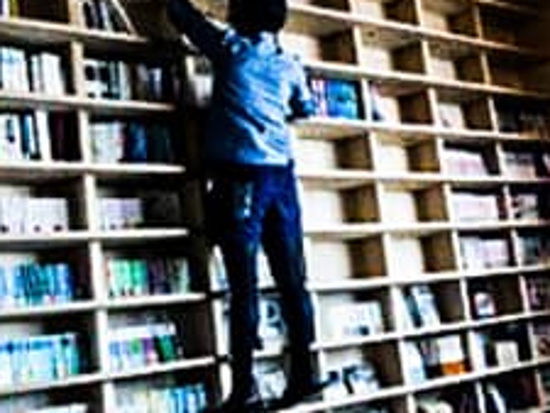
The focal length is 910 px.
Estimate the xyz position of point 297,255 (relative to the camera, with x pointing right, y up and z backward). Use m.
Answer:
(0.10, -0.19, -3.58)

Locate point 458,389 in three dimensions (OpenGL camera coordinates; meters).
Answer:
(0.90, -0.89, -4.40)

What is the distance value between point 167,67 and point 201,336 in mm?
1052

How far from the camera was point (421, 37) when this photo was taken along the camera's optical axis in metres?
4.38

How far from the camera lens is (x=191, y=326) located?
3.66m

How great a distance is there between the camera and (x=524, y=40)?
202 inches

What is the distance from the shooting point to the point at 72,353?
10.9 ft

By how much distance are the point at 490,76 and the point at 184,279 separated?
7.30 ft

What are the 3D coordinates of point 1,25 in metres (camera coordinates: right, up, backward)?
(-0.88, 0.60, -3.21)

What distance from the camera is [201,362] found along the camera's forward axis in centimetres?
352

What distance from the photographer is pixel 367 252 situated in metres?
4.22

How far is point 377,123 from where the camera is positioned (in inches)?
163

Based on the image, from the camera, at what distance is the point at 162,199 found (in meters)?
3.64

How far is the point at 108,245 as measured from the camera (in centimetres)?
351

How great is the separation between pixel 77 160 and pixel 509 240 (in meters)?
2.34
